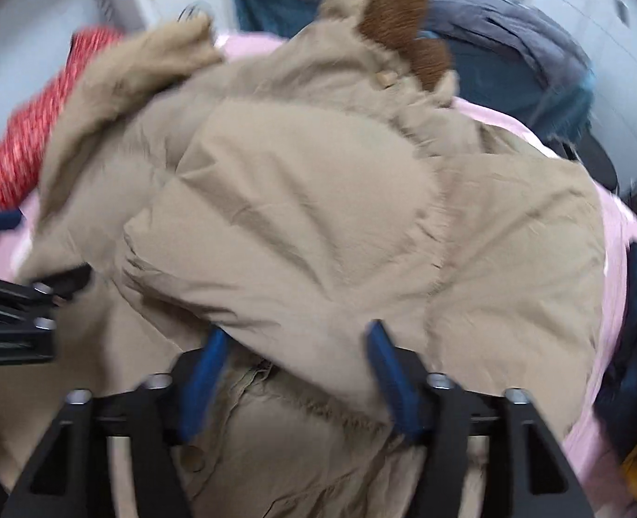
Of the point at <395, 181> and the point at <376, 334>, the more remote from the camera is the point at <395, 181>.
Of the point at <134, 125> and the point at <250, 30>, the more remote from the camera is the point at <250, 30>.
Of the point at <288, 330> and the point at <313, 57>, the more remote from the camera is the point at <313, 57>.
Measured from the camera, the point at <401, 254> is 15.5 cm away.
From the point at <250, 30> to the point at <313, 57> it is 138.7 cm.
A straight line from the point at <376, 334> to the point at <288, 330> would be 4.0 cm long.
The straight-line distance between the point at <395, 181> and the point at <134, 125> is 26.9 cm.
